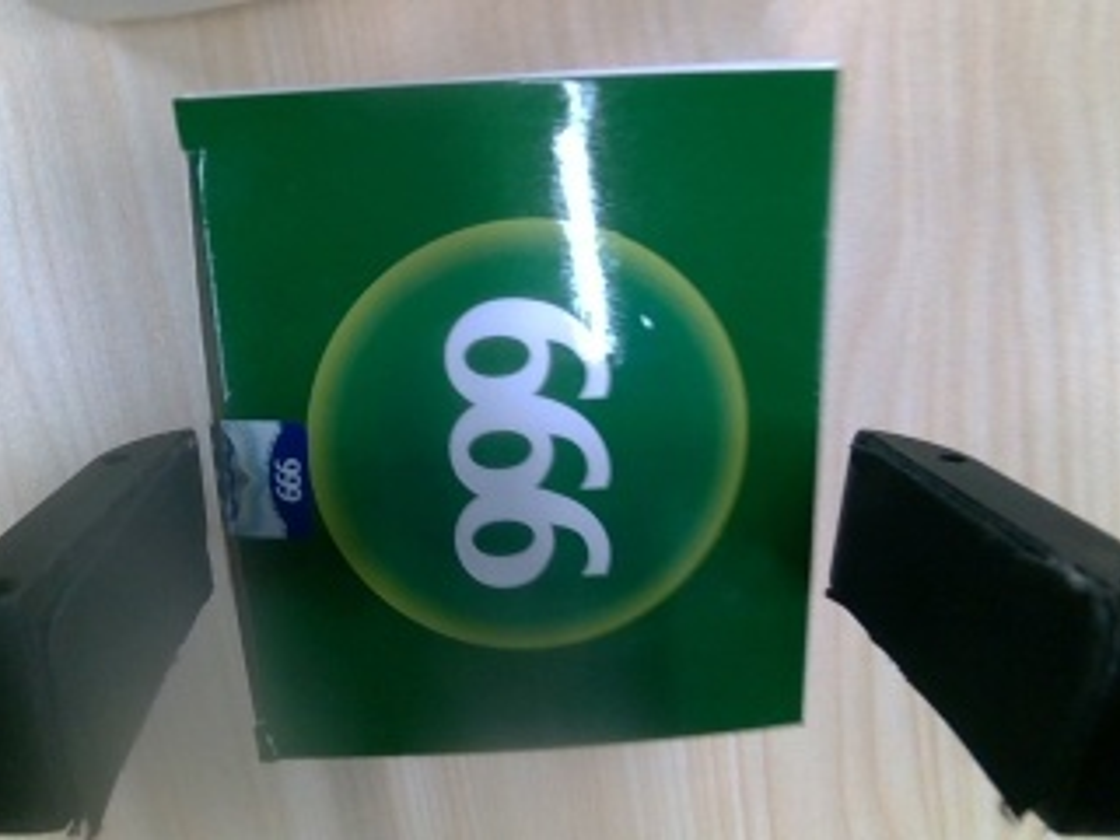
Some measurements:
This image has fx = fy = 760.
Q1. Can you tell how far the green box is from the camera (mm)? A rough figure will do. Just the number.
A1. 86

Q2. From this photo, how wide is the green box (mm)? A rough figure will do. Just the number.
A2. 71

